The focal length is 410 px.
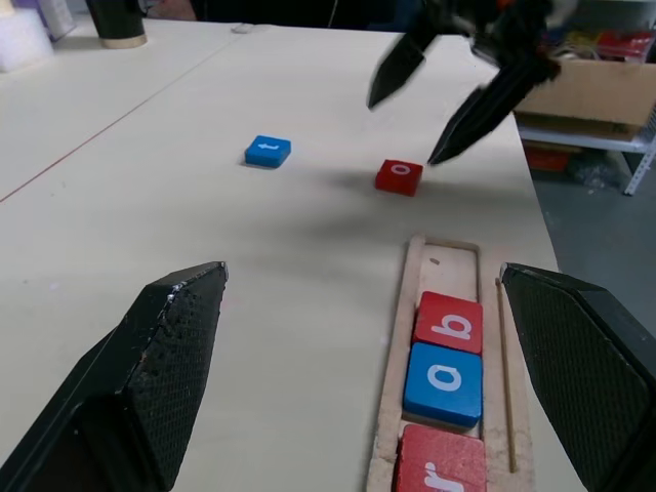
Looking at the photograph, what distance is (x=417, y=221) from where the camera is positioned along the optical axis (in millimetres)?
290

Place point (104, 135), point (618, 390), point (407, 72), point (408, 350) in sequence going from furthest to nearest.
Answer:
point (104, 135)
point (407, 72)
point (408, 350)
point (618, 390)

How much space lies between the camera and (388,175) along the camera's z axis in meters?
0.322

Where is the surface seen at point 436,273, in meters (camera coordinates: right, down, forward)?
(0.064, 0.014, 0.247)

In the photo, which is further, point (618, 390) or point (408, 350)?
point (408, 350)

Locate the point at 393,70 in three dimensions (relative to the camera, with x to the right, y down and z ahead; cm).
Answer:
(4.3, -12.7, 28.0)

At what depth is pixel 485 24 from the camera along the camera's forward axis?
0.733 feet

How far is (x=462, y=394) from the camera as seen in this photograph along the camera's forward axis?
0.576 ft

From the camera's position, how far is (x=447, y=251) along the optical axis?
261 mm

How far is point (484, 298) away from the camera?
0.228 m

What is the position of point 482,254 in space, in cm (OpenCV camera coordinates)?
(9.8, 0.3, 25.9)

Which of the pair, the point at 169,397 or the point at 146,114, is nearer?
the point at 169,397

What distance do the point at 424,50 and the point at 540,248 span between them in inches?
6.13

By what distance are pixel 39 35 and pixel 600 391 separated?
2.465ft

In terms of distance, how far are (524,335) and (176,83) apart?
1.748 ft

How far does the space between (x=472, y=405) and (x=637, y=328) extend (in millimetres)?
118

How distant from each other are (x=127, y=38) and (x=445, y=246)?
61.1cm

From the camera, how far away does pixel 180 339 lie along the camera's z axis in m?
0.073

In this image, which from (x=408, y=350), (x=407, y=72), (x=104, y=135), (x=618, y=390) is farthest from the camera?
(x=104, y=135)

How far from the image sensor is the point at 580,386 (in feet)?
0.234

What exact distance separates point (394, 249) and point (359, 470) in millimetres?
141

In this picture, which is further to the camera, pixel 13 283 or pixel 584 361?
pixel 13 283

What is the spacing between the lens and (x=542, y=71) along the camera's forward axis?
21.5 centimetres
